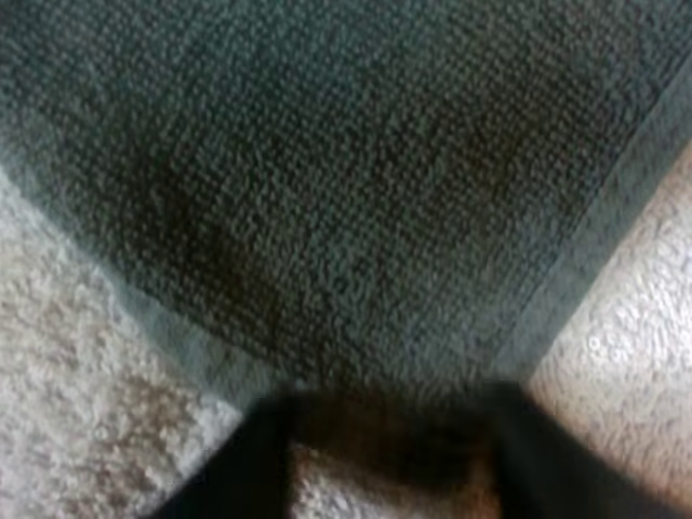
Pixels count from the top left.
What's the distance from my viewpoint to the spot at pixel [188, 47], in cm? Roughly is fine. ~10 cm
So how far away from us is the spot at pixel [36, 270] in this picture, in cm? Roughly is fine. ~12 cm
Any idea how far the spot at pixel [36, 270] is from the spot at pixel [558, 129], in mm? ~92 mm
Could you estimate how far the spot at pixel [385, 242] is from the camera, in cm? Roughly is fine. ~10 cm
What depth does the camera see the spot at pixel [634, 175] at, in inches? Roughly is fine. ~4 in
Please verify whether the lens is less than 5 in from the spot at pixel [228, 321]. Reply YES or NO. YES
